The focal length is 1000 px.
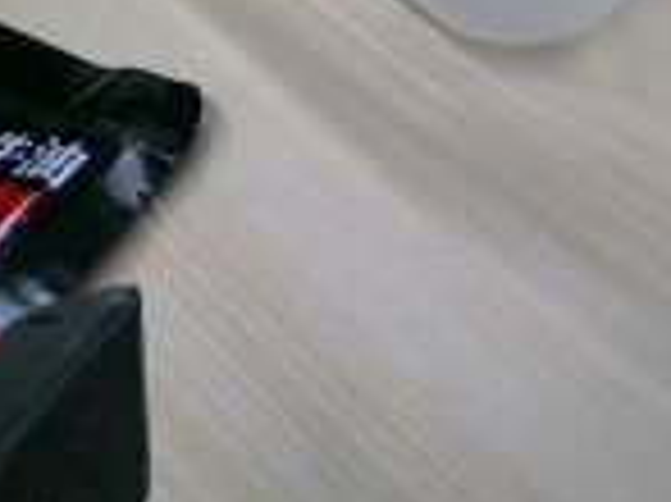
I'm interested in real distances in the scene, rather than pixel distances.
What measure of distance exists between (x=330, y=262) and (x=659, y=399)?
5.8 cm

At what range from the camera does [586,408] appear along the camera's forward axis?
0.149 meters

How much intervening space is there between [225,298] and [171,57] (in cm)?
5.7

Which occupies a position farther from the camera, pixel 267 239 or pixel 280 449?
pixel 267 239

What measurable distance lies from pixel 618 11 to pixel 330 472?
0.107 meters

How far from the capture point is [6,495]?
68 mm

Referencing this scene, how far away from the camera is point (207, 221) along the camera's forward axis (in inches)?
6.92

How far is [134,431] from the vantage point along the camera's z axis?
92 mm

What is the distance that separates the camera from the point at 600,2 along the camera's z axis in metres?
0.182

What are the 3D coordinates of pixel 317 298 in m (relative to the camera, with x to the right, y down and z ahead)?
(-0.003, 0.008, 0.165)

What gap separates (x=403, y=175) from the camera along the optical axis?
0.579 feet

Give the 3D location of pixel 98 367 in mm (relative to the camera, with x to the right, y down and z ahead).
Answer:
(-20, 10, 84)

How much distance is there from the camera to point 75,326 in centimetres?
8.7

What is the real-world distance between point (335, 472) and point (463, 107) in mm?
73

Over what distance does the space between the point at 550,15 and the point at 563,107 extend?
17mm

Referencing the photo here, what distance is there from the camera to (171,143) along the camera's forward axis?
7.12 inches

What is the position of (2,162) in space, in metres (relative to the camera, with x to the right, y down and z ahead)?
(-0.058, -0.016, 0.178)

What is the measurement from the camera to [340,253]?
16.9 centimetres

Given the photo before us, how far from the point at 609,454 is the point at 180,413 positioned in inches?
2.60

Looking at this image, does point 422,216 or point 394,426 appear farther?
point 422,216
